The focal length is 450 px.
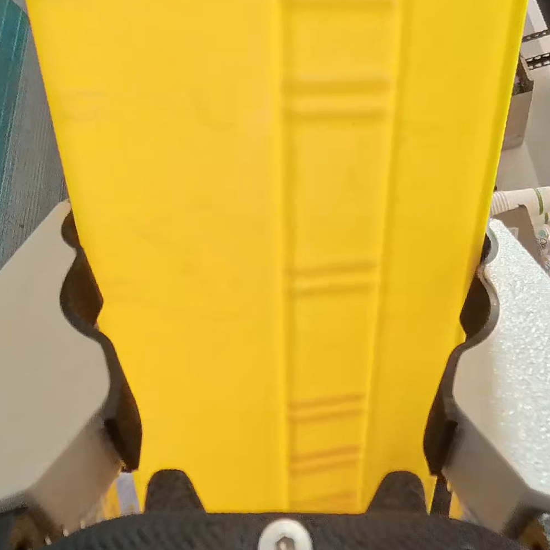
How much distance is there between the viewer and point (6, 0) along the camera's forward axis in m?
1.404

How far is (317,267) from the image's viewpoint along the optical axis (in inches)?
4.34

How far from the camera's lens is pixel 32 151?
141.2cm

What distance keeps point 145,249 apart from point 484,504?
0.266 ft

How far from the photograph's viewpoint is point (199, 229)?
4.01 inches

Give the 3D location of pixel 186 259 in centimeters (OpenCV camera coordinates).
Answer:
(-2.0, -0.4, 10.6)

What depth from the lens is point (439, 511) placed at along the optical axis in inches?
8.93

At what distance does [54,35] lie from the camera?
8.0 centimetres

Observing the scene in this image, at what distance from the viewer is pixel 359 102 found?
0.296ft

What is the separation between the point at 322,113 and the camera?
9.1 cm

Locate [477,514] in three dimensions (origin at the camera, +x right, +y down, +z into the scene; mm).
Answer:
(32, 37, 73)

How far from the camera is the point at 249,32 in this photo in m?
0.081

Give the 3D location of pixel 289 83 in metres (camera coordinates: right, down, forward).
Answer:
(0.003, -0.039, 0.087)
